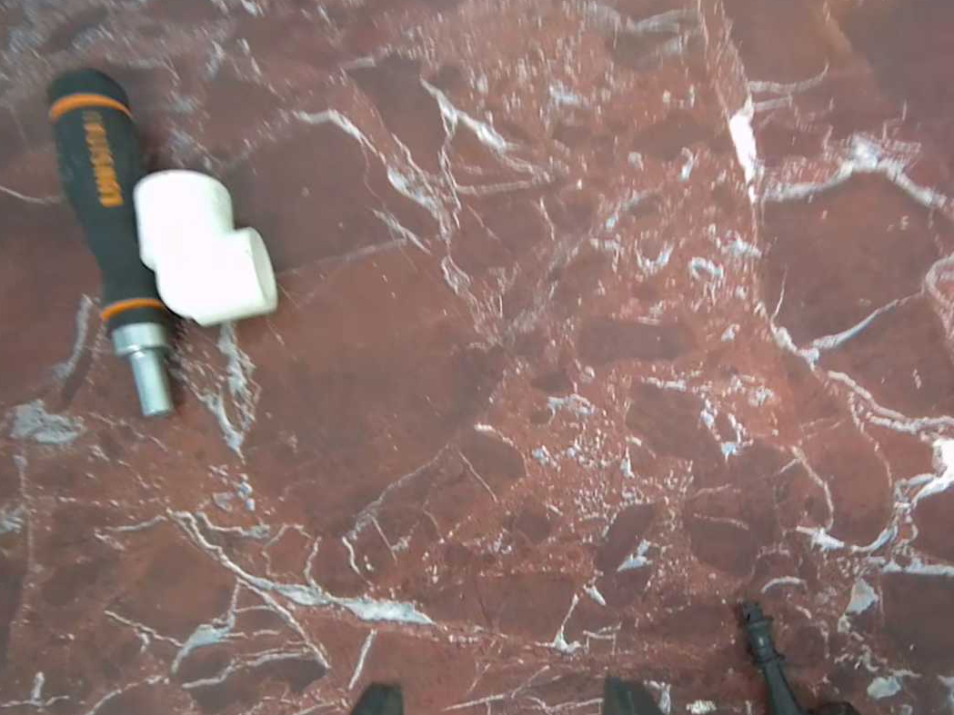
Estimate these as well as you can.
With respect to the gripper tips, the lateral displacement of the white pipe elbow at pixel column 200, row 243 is 12.5 cm left.
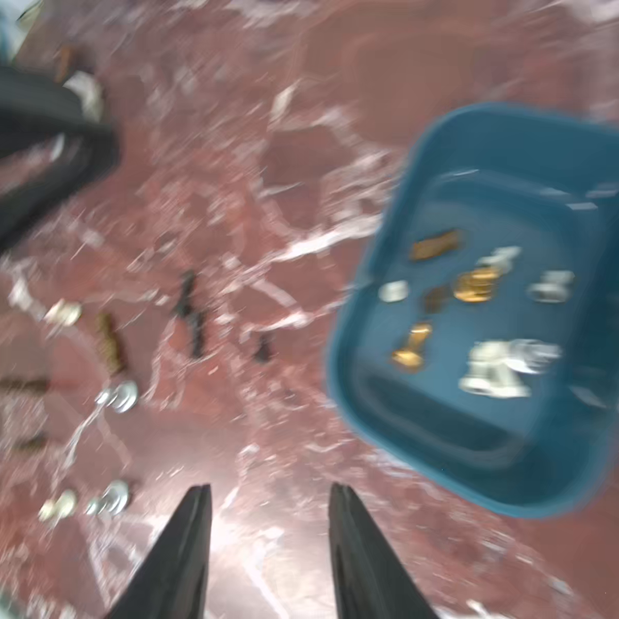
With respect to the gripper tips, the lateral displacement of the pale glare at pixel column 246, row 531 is 1.9 cm left.
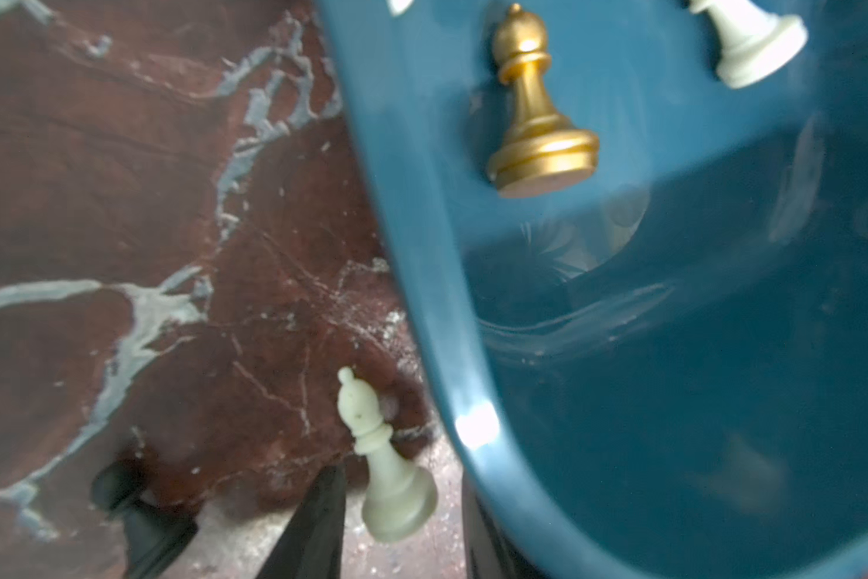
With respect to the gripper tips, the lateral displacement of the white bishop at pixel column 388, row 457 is 0.4 cm left.
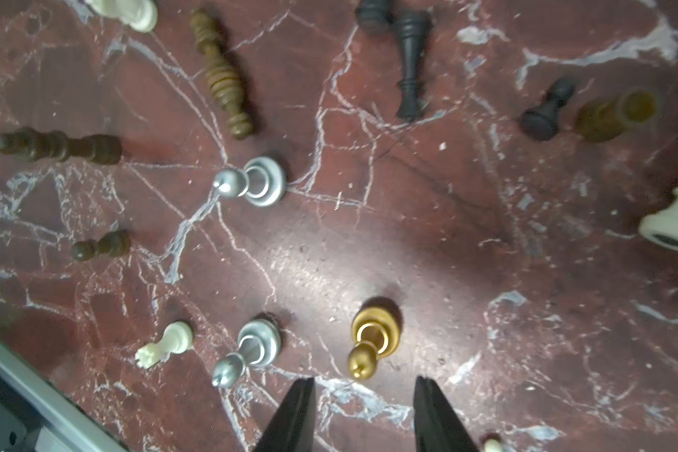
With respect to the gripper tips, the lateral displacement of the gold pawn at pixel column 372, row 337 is 0.4 cm right.
